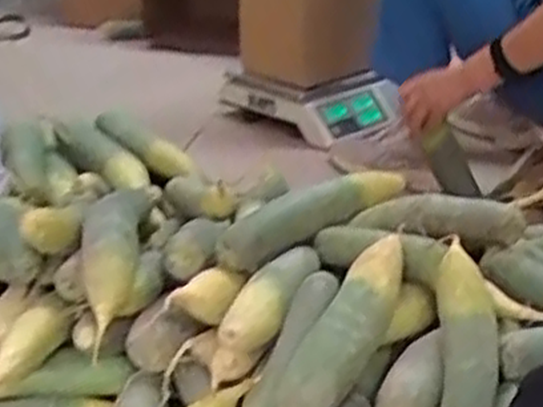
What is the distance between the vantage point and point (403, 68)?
1483 millimetres

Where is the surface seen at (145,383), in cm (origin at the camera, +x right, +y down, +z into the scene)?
(-12.9, 18.5, 89.2)

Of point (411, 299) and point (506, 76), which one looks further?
point (506, 76)

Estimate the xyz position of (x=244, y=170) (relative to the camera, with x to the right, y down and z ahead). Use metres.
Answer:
(-0.046, -0.056, 1.481)

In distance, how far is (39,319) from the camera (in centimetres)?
90.9

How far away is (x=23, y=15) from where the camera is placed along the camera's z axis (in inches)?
72.13

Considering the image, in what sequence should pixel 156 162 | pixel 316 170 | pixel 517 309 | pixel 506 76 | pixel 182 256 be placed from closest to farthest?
1. pixel 517 309
2. pixel 182 256
3. pixel 506 76
4. pixel 156 162
5. pixel 316 170

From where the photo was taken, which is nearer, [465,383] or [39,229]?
[465,383]

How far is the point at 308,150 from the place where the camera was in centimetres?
160.0

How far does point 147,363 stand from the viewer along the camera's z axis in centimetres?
92.4

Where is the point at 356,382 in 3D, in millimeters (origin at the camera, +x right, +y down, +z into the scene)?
(80, 171, 816)

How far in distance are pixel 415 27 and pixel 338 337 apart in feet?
2.70

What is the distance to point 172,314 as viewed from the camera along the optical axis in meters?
0.90

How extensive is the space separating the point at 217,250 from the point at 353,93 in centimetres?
86.6

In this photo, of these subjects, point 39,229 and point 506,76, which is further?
point 506,76

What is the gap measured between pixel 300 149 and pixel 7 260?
2.360ft

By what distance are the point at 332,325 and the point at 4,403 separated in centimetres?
37.7

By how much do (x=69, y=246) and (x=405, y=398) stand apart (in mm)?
433

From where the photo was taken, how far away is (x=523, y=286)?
2.887 feet

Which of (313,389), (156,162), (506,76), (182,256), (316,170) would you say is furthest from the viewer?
(316,170)

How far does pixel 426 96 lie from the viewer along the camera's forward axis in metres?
1.31

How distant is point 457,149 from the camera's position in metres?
1.44

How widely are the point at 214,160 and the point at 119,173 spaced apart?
22.0 cm
